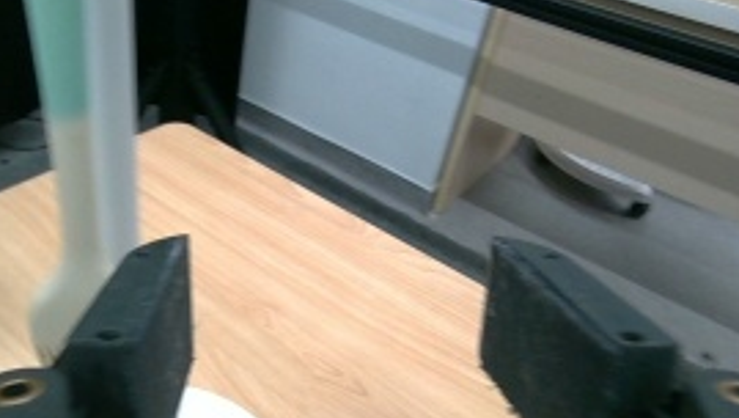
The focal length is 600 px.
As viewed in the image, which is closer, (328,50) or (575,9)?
(575,9)

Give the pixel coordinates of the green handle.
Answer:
(42, 37)

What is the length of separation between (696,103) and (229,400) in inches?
48.16

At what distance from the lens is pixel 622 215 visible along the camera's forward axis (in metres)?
1.953

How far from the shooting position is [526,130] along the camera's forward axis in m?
1.547

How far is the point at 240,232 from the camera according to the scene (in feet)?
1.941

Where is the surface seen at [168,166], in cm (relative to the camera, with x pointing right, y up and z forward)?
(-22.9, 4.9, 66.2)

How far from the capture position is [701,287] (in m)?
1.715

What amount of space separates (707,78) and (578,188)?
0.777 meters

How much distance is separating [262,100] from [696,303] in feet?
4.542

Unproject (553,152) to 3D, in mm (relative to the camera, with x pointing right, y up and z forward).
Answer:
(560, 171, 1954)

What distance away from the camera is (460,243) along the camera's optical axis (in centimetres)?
167.6

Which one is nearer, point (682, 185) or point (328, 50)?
point (682, 185)

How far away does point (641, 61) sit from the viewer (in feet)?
4.420

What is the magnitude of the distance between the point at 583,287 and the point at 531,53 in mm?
1465

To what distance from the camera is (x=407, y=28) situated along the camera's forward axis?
1.599 m

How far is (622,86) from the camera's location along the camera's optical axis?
4.545 feet

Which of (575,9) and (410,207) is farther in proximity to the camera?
(410,207)
